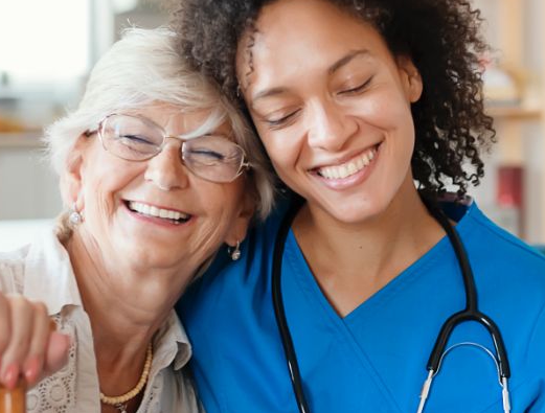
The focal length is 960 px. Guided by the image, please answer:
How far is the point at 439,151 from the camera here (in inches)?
62.2

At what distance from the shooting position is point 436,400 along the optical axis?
1.35 m

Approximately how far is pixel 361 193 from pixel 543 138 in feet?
12.9

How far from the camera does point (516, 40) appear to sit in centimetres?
513

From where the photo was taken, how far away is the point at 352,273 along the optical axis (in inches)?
58.8

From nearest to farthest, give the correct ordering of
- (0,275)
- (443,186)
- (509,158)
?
(0,275) → (443,186) → (509,158)

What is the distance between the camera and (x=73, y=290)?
4.43ft

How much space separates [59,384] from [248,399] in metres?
0.29

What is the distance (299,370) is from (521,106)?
3.76 metres

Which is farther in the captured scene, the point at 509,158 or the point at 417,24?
the point at 509,158

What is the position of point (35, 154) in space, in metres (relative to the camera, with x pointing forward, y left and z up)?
(4.90, 1.22, 0.27)

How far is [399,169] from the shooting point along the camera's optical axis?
53.0 inches

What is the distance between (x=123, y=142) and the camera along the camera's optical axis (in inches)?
53.4

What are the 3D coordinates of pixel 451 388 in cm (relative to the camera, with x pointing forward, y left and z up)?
(135, -25, -25)

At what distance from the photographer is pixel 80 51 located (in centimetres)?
572

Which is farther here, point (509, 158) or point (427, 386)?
point (509, 158)

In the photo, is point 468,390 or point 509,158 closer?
point 468,390

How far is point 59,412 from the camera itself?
51.7 inches

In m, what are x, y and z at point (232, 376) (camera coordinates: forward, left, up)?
(1.47, 0.06, -0.26)

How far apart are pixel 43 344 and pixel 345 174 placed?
0.56 meters

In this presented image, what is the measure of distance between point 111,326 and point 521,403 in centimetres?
60

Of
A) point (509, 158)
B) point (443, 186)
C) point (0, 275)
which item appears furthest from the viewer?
point (509, 158)

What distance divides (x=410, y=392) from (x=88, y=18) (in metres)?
4.70
